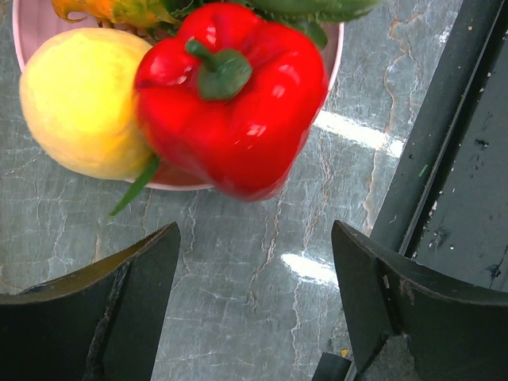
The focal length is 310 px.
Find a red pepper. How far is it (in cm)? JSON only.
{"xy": [232, 90], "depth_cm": 11.0}
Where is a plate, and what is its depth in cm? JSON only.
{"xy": [36, 23], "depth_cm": 18.7}
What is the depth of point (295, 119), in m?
0.111
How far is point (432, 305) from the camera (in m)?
0.064
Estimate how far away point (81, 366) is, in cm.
6.9
